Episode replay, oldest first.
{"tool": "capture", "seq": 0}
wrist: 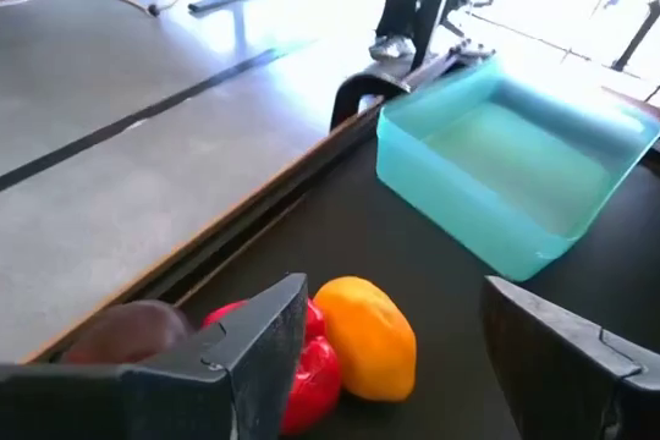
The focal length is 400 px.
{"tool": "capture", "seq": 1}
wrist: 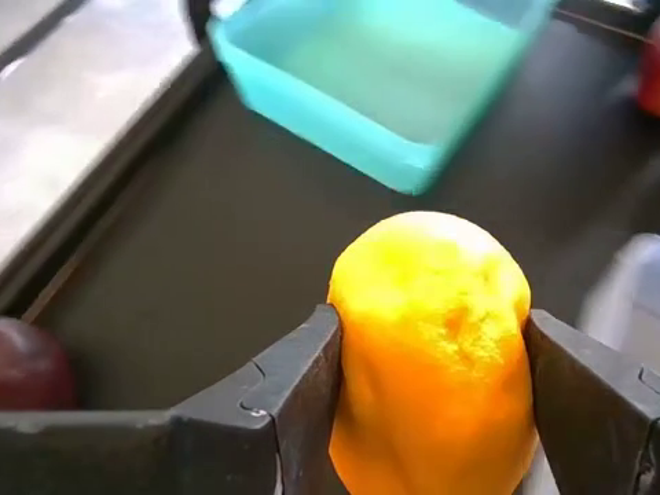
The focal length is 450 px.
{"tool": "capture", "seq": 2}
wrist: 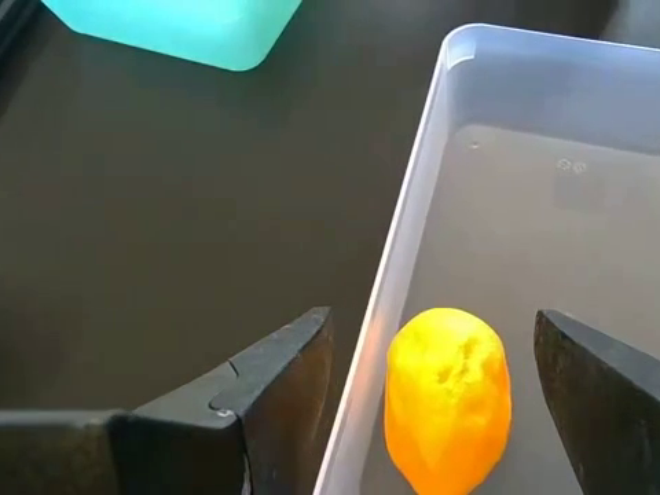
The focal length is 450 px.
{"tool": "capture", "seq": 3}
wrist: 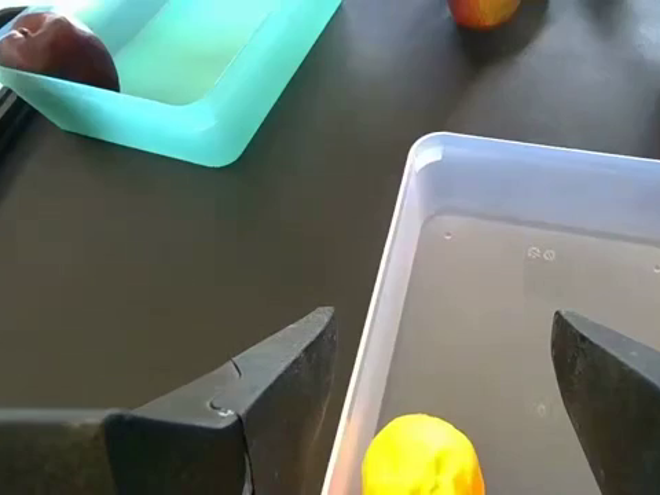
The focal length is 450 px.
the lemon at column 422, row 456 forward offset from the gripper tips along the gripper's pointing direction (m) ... 0.05
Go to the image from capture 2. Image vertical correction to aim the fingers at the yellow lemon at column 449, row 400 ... down
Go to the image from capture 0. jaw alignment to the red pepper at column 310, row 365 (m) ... 0.03 to the left; 0.07 down
